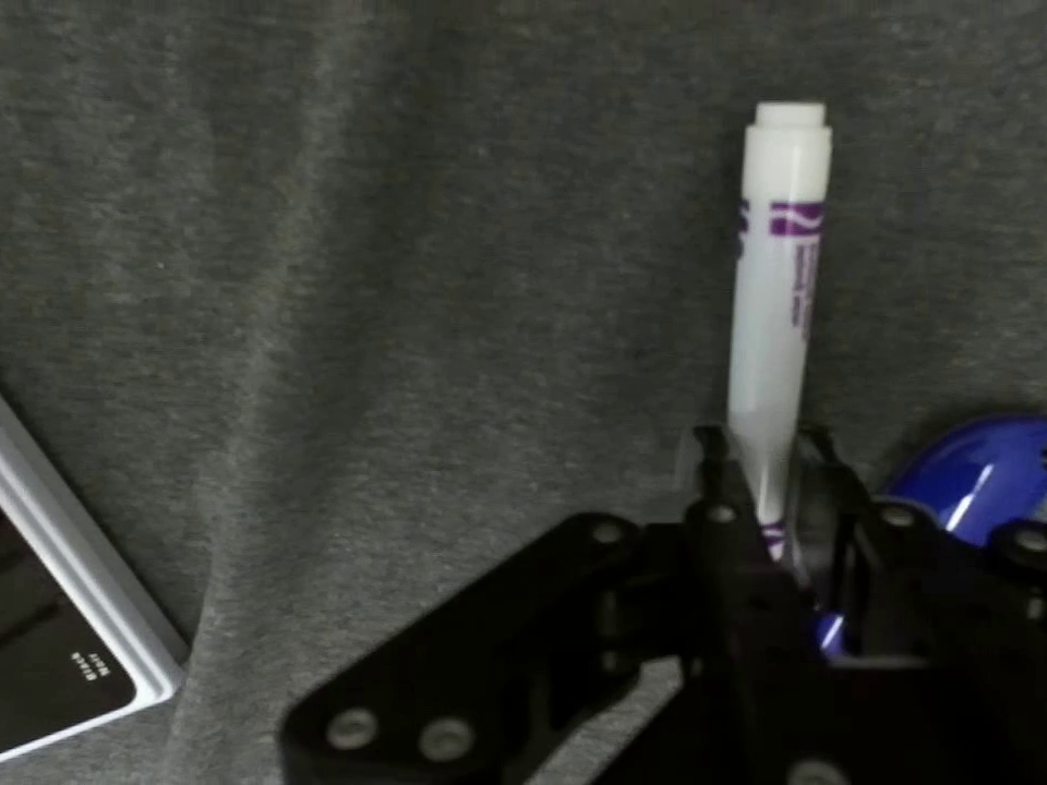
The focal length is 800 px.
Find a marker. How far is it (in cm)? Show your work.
Location: (774, 303)
Edge pixels: (731, 326), (810, 332)
Span in pixels = √((810 − 731)² + (332 − 326)²) = 79 px
Actual span ≈ 1.5 cm
Distance from the camera = focal length × actual span / span in pixels = 800 × 1.5 / 79 = 15.2 cm
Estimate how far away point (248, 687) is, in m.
0.211
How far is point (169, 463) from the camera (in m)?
0.191
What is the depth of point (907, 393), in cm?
18.3
